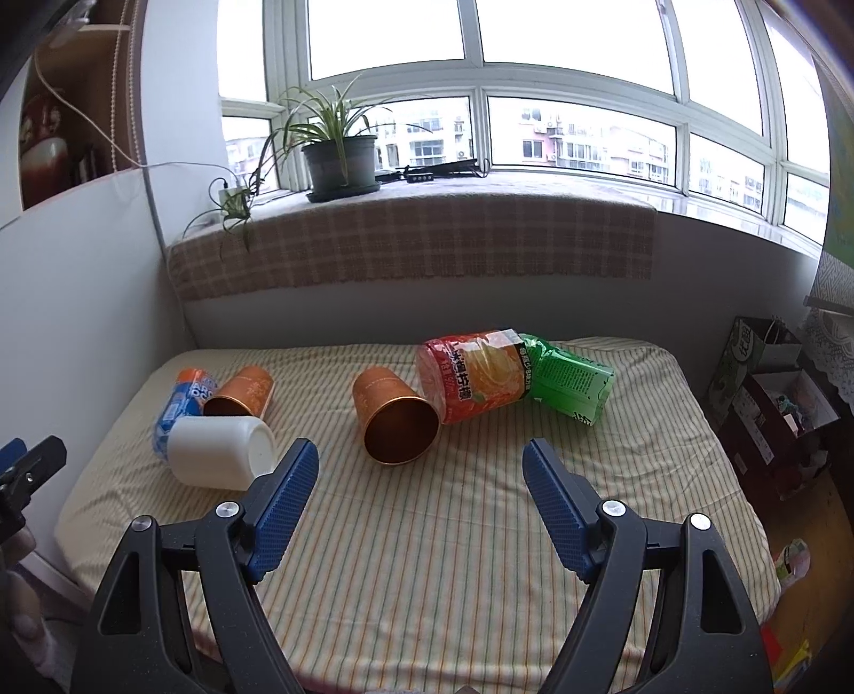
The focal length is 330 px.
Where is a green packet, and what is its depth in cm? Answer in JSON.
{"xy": [569, 382], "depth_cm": 28.5}
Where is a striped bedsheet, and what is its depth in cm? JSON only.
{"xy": [427, 561], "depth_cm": 21.1}
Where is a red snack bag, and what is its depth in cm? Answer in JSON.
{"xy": [473, 374], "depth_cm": 28.5}
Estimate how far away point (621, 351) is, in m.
0.39
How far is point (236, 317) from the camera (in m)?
0.58
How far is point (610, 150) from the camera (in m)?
0.92
